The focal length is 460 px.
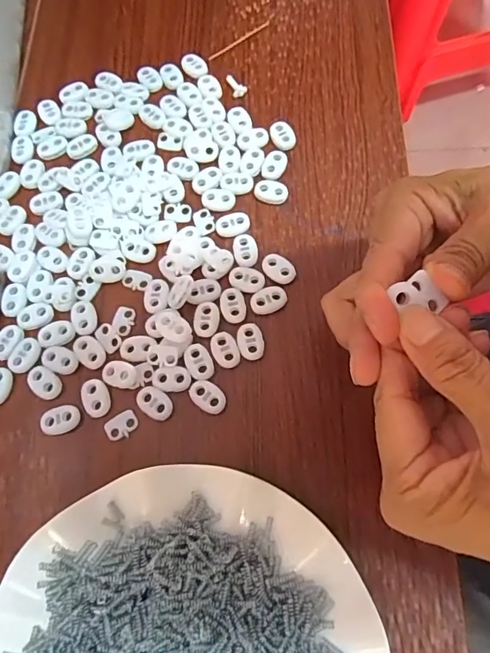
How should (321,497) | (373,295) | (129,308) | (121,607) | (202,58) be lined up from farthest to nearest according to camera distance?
(202,58) → (129,308) → (321,497) → (121,607) → (373,295)

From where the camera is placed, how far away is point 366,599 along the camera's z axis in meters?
0.221

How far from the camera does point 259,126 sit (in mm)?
330

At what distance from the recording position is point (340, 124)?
33.2 cm

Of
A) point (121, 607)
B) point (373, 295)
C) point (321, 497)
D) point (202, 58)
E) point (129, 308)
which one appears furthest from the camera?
point (202, 58)

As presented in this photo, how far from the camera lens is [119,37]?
0.365m

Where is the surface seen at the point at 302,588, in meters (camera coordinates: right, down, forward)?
(0.028, 0.127, 0.228)

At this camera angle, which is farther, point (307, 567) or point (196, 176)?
point (196, 176)

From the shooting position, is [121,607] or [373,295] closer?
[373,295]

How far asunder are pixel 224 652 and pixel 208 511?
0.062 metres

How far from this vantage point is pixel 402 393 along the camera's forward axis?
0.600 feet

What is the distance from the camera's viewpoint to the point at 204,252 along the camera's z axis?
0.297m

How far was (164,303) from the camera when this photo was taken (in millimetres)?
291

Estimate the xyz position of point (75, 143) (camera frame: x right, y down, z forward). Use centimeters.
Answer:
(-12.2, -13.2, 33.1)

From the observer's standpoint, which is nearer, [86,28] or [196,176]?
[196,176]

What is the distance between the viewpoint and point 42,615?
22.9 centimetres

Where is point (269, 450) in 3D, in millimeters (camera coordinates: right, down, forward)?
(14, 71, 265)

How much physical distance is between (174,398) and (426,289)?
0.510ft

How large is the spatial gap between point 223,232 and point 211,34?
7.03 inches

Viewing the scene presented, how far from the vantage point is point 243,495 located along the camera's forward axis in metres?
0.239

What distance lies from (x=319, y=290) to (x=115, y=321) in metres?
0.130

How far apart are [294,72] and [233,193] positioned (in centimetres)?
12.2

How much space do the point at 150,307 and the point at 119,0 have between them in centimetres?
27.4
